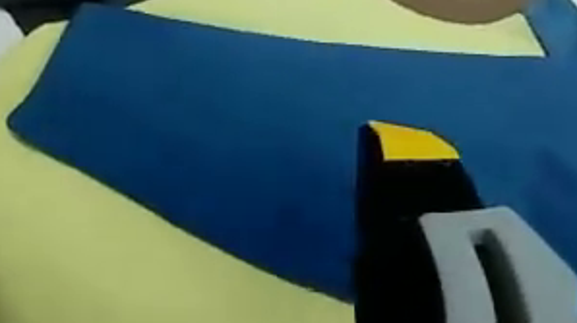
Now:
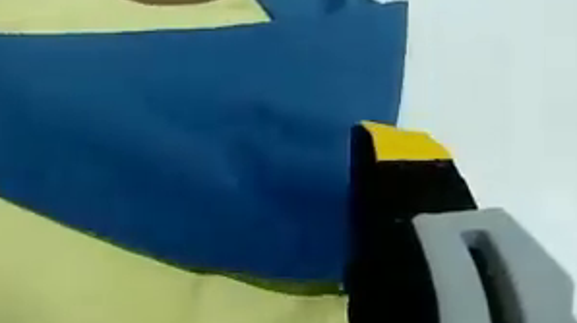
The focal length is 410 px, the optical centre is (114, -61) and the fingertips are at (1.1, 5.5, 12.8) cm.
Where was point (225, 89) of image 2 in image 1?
[517, 130]
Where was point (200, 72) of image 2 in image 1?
[493, 107]
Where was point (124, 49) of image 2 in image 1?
[412, 70]
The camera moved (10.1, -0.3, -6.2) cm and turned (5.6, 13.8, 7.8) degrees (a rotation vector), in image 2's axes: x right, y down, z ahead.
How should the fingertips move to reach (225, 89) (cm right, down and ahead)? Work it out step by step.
In image 1: (517, 130)
Lens distortion: too large to triangulate
Depth by eye ≈ 18.6 cm
Right of the camera ≈ 5.4 cm
Down from the camera ≈ 7.4 cm
Offset = (right, down, depth) − fingertips = (5.4, 7.4, 18.6) − (1.1, 5.5, 12.8) = (4.3, 1.9, 5.8) cm
Between the fingers? no
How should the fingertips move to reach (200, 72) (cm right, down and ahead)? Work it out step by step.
In image 1: (493, 107)
Lens distortion: too large to triangulate
Depth by eye ≈ 20.0 cm
Right of the camera ≈ 4.4 cm
Down from the camera ≈ 6.8 cm
Offset = (right, down, depth) − fingertips = (4.4, 6.8, 20.0) − (1.1, 5.5, 12.8) = (3.3, 1.3, 7.2) cm
Between the fingers? no
